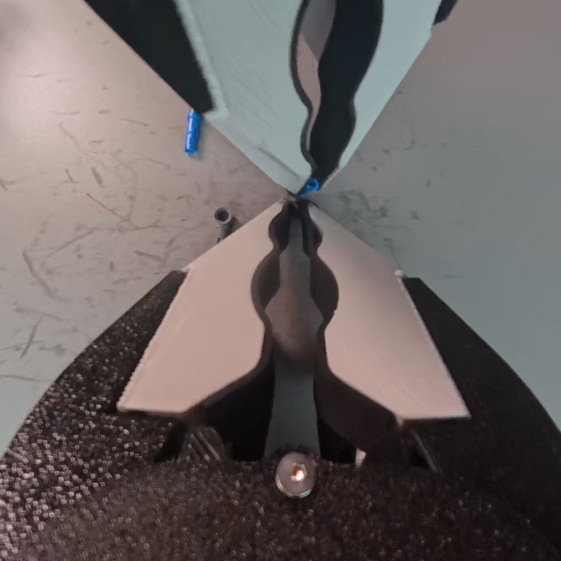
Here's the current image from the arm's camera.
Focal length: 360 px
Guess how far the loose blue pin at (x=192, y=132) is from the lens. Measure in cm. -> approximately 15.0 cm
Guess how far the grey table at (x=53, y=232) is from the lens. Measure in cm. -> approximately 15.0 cm
Guess how far the small dark grey tube at (x=223, y=217) is from the lens. Measure in cm. -> approximately 15.0 cm
